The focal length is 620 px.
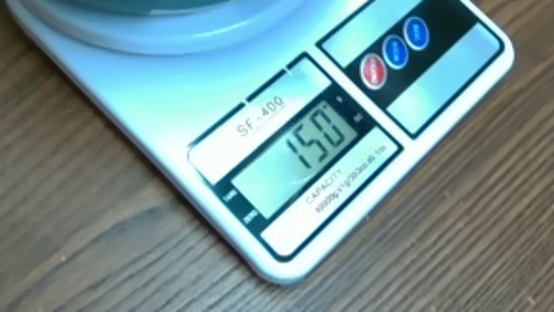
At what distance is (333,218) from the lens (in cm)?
22.5

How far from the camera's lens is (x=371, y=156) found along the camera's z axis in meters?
0.237

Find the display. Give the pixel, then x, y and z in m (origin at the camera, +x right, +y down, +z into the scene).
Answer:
(303, 150), at (0.010, -0.002, 0.233)

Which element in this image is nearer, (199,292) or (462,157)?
(199,292)

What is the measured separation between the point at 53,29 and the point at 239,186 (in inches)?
3.88

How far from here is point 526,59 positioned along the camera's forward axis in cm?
28.3

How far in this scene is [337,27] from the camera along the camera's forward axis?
0.834 ft

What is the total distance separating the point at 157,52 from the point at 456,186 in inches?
5.17

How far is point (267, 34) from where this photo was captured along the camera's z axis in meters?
0.248

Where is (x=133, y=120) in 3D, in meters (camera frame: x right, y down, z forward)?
(-0.054, -0.014, 0.231)

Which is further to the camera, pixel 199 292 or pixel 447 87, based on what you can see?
pixel 447 87

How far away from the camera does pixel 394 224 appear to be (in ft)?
0.796

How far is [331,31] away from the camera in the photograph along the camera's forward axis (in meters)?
0.253

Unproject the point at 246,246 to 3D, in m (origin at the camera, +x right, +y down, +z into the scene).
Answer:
(-0.011, 0.032, 0.217)

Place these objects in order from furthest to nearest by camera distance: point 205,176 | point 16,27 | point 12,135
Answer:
point 16,27 → point 12,135 → point 205,176

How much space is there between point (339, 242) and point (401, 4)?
0.107m

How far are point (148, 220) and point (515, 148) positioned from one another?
156 mm

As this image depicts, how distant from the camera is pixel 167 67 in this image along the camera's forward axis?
0.239 metres
